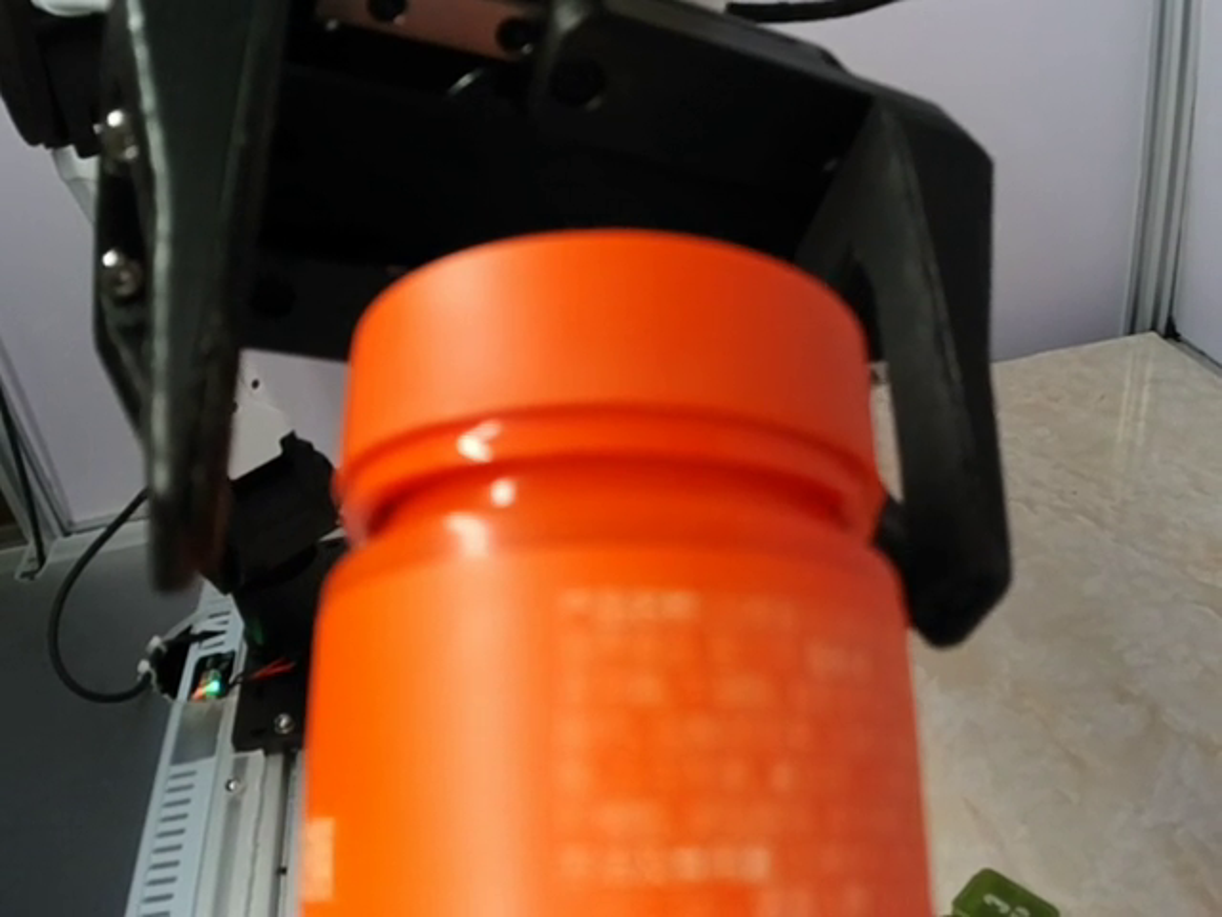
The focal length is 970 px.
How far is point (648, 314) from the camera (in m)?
0.070
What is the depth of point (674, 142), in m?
0.139
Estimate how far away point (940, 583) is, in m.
0.112
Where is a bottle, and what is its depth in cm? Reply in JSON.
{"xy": [613, 686], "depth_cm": 5.8}
